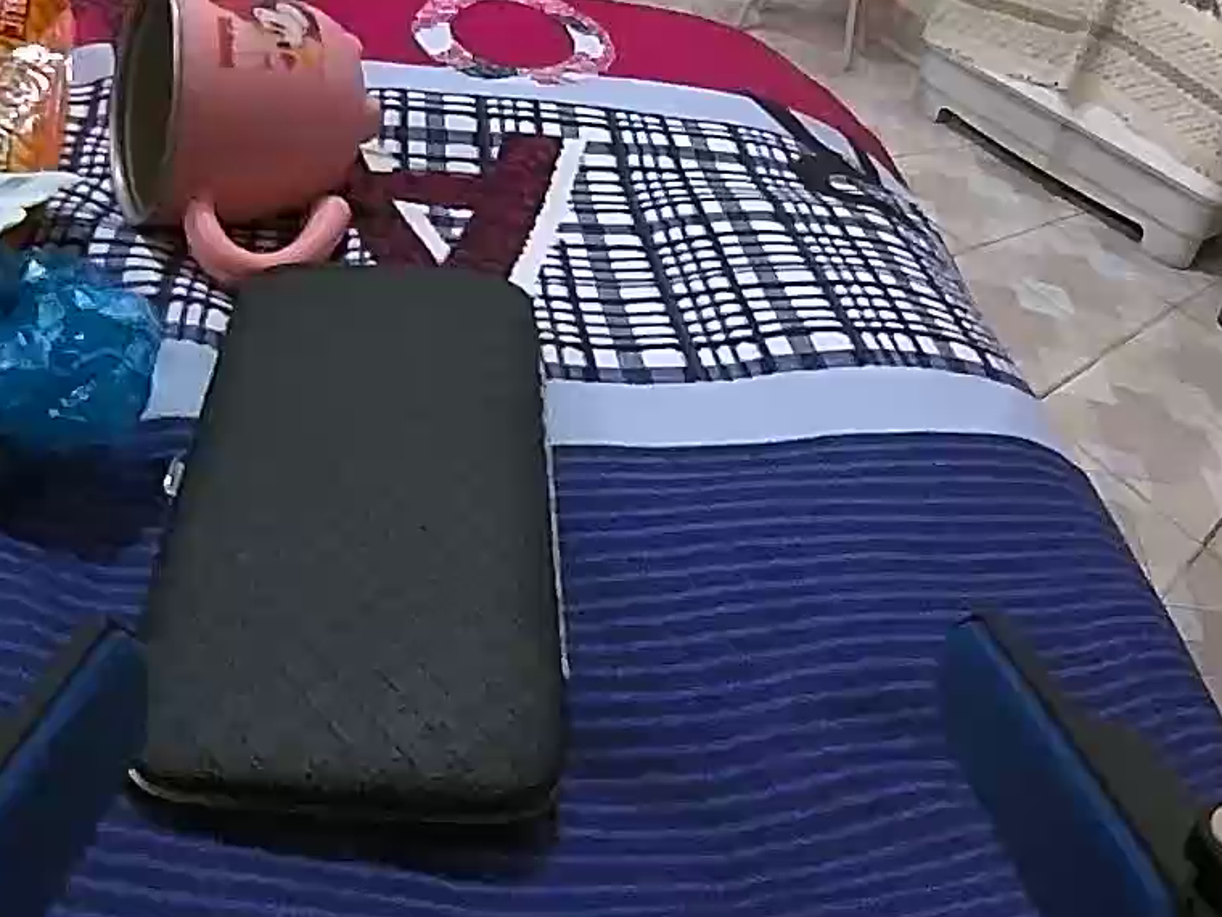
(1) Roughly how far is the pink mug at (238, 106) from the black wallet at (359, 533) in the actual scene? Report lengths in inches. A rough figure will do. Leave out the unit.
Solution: 5
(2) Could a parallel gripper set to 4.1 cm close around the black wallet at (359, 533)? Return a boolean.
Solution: False
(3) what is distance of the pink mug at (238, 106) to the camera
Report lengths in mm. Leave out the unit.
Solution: 268
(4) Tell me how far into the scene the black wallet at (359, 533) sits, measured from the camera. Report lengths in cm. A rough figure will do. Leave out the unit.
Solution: 19
